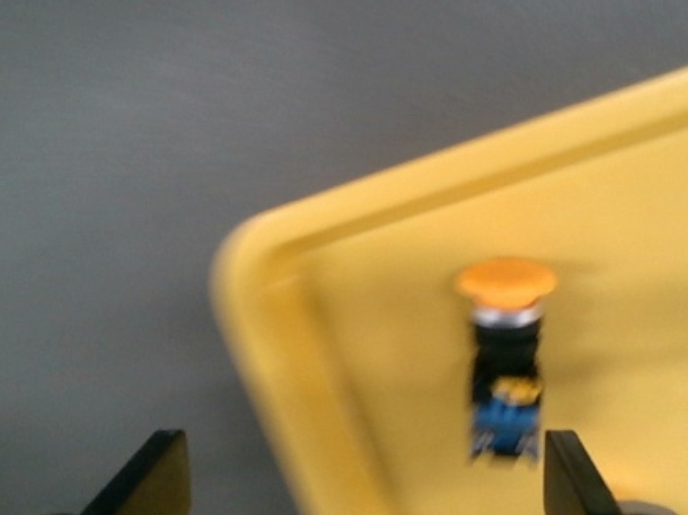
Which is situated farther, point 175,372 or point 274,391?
point 175,372

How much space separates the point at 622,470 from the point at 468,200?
0.146 meters

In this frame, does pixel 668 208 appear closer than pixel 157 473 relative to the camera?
No

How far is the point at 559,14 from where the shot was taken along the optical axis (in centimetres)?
23.5

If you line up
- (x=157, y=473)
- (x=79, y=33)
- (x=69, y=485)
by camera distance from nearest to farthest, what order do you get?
(x=157, y=473), (x=79, y=33), (x=69, y=485)

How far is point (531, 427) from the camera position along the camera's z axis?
0.783 feet

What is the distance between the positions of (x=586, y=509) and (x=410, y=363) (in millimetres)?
179

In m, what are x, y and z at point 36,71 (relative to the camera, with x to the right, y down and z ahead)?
(-0.149, -0.091, 0.305)

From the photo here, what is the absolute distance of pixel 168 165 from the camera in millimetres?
299

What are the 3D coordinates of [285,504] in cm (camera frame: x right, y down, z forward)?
(-3.1, 13.2, 33.3)

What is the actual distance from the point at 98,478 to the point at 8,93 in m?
0.215

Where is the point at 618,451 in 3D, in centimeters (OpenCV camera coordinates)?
(12.7, 9.0, 27.4)

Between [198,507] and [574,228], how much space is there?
253mm

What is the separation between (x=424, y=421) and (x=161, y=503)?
176 millimetres

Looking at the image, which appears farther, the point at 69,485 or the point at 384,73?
the point at 69,485

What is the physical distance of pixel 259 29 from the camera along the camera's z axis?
27.0cm

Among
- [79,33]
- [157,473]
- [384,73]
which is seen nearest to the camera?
[157,473]

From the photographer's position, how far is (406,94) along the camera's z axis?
0.852ft

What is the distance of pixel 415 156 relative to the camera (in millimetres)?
266

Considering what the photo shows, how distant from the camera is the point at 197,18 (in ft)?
0.906

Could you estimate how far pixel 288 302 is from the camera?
28.5 cm

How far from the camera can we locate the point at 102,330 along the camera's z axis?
1.097ft

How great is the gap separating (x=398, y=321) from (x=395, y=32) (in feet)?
0.425
